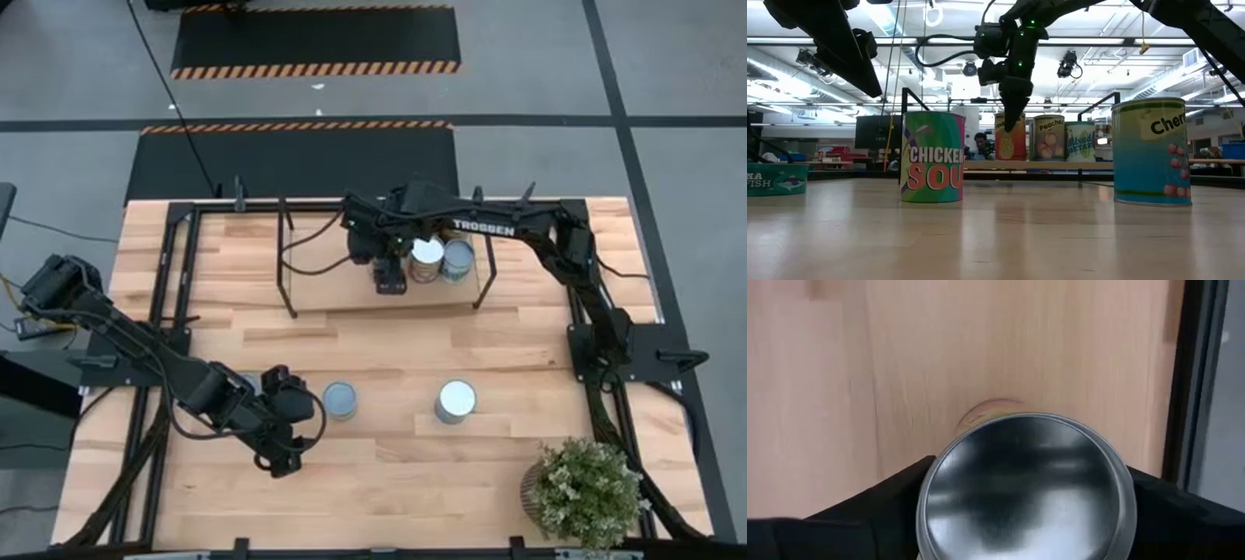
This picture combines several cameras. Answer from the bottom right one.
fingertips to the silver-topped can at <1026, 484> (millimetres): 25
